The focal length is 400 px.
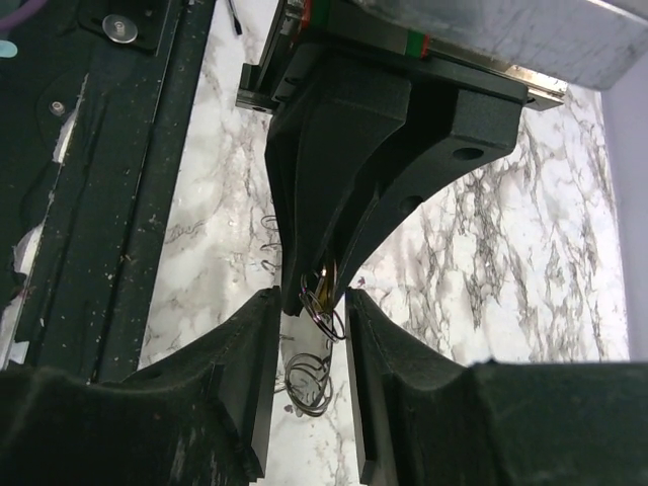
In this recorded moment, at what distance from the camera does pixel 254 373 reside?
0.103 m

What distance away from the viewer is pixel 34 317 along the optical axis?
1.016 feet

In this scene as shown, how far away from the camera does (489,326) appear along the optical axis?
507mm

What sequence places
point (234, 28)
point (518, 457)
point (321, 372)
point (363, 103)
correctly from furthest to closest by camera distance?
1. point (234, 28)
2. point (321, 372)
3. point (363, 103)
4. point (518, 457)

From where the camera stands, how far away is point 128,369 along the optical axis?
1.088ft

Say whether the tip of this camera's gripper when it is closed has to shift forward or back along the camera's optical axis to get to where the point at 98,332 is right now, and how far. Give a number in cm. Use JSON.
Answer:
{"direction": "forward", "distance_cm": 17.9}

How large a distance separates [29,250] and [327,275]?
28.7 cm

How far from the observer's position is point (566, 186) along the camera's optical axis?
64.1 cm

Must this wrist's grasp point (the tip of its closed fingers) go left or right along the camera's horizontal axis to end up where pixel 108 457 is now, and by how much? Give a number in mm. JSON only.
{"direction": "left", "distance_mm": 18}

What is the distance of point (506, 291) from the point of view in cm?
53.3

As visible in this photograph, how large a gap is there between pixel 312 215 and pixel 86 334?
28.2 cm

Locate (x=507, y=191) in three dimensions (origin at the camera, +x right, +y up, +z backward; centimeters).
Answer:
(26.3, 7.9, -57.6)

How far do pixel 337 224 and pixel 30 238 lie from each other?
29.4cm

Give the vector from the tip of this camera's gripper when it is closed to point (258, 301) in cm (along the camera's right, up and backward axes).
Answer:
(-1.7, 0.1, 1.7)

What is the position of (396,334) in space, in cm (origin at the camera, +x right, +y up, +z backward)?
(1.7, -2.1, -9.6)

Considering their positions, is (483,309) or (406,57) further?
(483,309)

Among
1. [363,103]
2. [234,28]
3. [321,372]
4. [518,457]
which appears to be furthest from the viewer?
[234,28]

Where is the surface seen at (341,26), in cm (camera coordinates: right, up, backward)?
(0.3, 4.8, -8.6)

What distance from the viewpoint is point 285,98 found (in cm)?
12.7

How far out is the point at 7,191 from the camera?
1.037 feet

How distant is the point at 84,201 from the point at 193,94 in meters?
0.154

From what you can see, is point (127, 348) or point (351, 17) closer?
point (351, 17)

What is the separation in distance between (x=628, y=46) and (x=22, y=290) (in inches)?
15.10

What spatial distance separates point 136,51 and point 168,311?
0.257 meters

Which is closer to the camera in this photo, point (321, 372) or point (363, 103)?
point (363, 103)

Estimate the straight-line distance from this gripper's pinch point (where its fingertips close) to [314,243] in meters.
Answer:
0.021

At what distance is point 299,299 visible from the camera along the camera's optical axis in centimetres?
16.8
